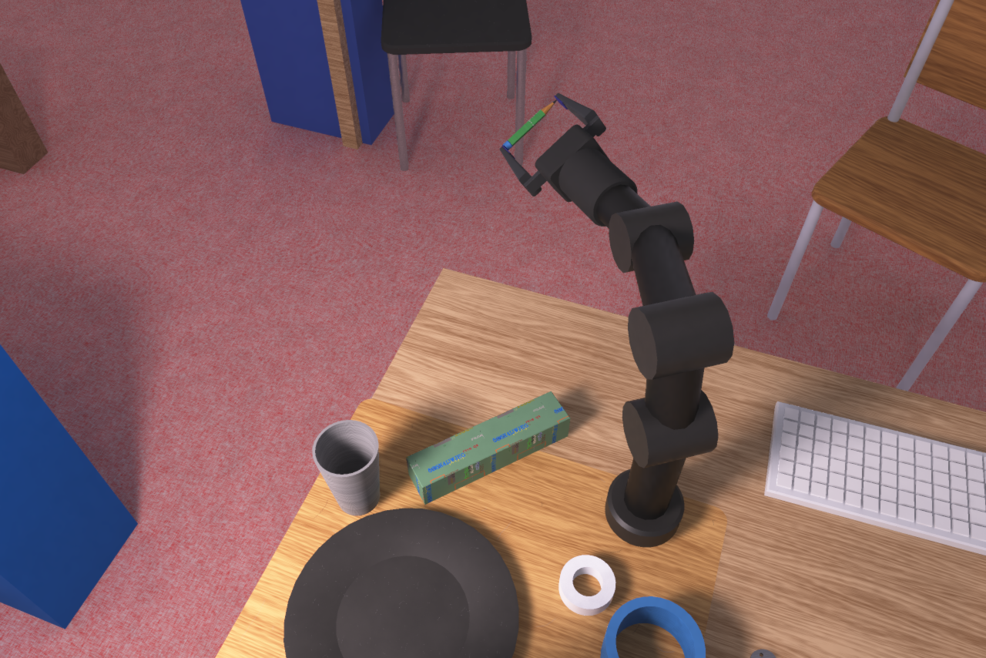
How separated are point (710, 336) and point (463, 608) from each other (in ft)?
1.297

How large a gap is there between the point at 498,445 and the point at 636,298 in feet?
4.817

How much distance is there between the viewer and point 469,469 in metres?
0.917

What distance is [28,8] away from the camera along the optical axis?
333.0 cm

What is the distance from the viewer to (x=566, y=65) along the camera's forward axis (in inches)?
120.71

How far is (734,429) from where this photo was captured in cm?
98.9

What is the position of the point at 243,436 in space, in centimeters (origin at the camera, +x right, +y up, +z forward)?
(-62.8, -27.0, 203.0)

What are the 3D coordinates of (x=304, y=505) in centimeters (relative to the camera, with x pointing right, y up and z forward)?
(-21.6, -20.2, 92.5)

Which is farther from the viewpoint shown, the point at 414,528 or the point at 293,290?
the point at 293,290

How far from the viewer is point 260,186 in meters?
2.628

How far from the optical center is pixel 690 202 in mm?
2578

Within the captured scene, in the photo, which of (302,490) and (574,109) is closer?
(574,109)

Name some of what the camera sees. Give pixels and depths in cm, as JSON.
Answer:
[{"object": "box", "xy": [487, 447], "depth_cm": 92.5}]

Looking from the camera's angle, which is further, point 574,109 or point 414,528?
point 574,109

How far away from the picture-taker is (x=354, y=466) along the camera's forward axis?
3.036 feet

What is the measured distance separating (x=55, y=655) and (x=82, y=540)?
246 mm

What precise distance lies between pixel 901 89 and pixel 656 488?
1.666 metres

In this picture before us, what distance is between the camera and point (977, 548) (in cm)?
87.9
